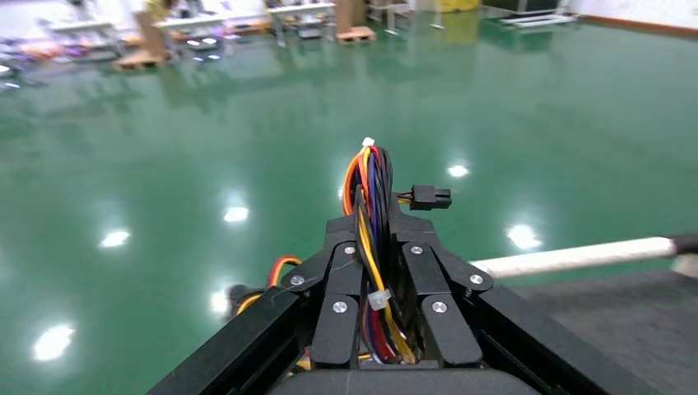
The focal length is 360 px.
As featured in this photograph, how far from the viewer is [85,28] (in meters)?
5.99

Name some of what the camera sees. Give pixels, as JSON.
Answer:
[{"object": "wires", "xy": [373, 246]}]

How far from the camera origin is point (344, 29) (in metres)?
7.18

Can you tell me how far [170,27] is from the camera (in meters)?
6.13

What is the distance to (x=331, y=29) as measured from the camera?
7.35 m
